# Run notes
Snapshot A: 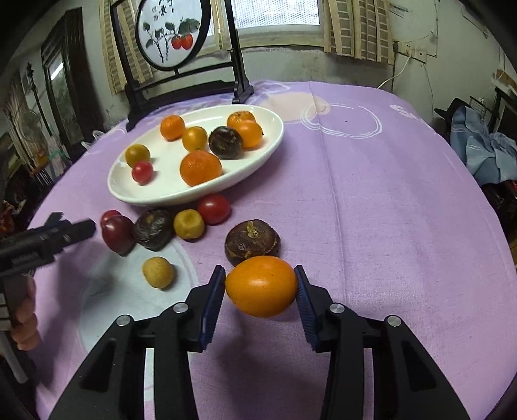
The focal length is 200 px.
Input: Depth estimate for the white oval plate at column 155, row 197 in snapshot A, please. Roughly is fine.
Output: 16cm
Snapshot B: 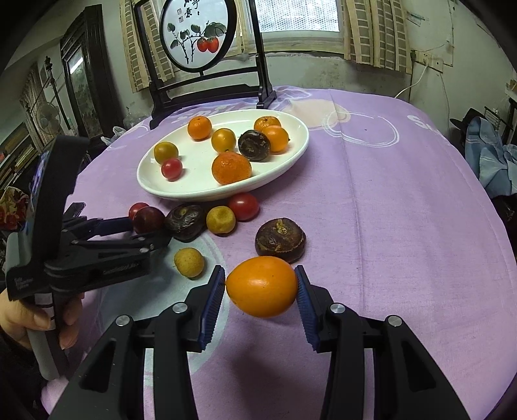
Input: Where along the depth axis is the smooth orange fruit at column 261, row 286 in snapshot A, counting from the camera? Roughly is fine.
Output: 10cm
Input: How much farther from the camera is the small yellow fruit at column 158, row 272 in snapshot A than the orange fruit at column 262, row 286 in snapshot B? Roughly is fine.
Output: 4cm
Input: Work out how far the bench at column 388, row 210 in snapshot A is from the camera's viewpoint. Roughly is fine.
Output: 17cm
